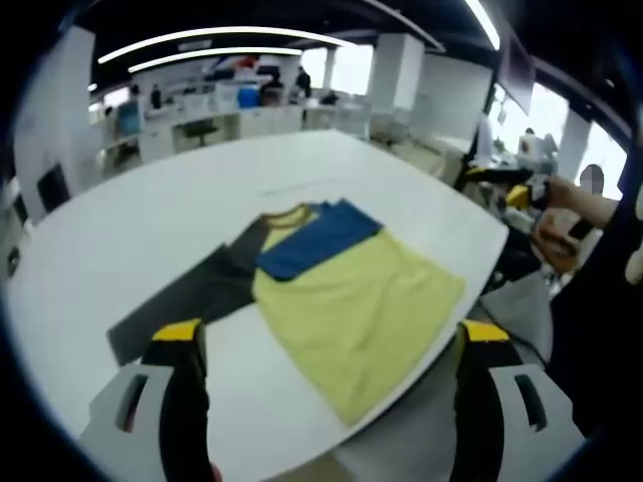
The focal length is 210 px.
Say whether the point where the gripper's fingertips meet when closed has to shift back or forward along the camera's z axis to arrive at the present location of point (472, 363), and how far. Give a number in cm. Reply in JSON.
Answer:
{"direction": "back", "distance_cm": 6.1}

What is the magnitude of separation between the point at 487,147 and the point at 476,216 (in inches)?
18.51

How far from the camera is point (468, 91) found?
3.14 meters

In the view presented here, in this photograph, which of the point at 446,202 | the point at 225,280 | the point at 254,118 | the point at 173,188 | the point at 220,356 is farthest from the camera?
the point at 254,118

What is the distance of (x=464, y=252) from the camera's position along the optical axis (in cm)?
49.8

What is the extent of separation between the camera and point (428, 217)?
0.61 meters

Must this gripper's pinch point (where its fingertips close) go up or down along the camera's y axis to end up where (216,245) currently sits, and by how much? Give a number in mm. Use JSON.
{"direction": "up", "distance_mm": 29}

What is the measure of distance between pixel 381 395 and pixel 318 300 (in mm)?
186

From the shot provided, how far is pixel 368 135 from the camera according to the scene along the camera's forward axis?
8.178 feet

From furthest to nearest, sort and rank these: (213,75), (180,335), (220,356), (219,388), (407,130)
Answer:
(213,75) > (407,130) > (220,356) > (219,388) > (180,335)

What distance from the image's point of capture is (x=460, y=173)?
3.193 ft

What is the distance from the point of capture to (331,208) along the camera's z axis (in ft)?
1.82

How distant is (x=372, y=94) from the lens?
397.3 cm

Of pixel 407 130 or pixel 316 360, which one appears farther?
pixel 407 130

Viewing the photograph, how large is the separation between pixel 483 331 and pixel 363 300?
0.943 feet

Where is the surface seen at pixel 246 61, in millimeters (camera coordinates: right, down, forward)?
(-2514, -5272, 4512)

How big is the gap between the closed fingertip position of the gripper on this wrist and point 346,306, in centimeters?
23.4

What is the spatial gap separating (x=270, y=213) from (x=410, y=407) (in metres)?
0.49

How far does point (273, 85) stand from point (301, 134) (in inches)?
156.06

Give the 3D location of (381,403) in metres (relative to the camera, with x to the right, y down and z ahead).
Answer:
(0.072, 0.234, 0.223)

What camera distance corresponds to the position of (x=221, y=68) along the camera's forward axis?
4.06 metres

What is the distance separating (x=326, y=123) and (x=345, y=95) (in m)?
1.37

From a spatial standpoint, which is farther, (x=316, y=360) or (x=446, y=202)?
(x=446, y=202)

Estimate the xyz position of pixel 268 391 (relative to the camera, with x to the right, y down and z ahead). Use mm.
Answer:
(-81, 209, 222)

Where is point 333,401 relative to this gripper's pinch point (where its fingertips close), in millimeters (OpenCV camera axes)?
(7, 171, 98)

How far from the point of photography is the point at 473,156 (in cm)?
88.9
